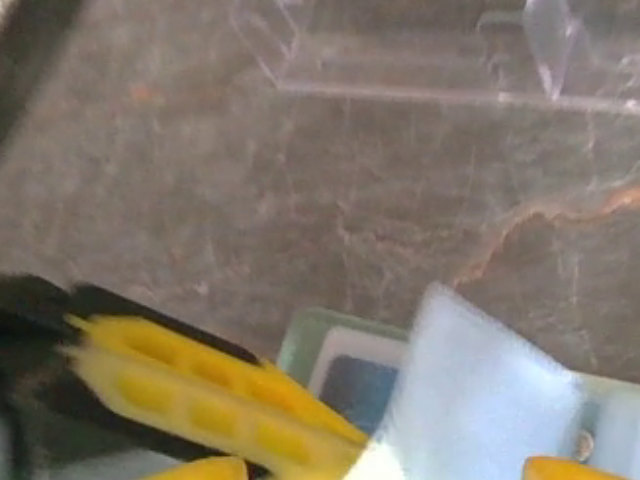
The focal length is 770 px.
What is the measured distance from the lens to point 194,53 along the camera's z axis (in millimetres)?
291

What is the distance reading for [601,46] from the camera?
0.197m

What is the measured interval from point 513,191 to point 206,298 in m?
0.099

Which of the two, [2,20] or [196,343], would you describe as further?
[196,343]

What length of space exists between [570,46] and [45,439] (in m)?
0.162

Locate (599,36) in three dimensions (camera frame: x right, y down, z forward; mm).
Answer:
(75, -55, 198)

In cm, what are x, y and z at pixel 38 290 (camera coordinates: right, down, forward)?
(-5.1, 0.9, 14.4)

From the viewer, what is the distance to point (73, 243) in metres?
0.283

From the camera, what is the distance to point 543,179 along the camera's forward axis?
0.628 feet

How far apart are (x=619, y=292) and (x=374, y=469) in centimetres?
7.4

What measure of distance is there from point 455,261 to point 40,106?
21.6 centimetres

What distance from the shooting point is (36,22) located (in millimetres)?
102

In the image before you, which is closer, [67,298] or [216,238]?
[67,298]

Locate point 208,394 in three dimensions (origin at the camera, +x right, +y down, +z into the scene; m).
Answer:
(-0.018, 0.026, 0.130)

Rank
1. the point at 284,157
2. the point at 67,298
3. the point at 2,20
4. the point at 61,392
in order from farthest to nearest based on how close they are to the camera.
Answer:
the point at 284,157, the point at 67,298, the point at 61,392, the point at 2,20

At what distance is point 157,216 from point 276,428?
0.146m

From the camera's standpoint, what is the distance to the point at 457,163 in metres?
0.208

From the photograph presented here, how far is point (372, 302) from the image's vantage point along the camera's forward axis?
0.671 ft

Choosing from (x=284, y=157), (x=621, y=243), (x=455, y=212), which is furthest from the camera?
(x=284, y=157)

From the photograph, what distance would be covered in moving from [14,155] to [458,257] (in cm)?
21.3

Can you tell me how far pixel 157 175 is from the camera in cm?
27.3

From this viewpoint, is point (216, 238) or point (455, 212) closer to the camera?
point (455, 212)

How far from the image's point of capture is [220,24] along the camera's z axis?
0.949 feet
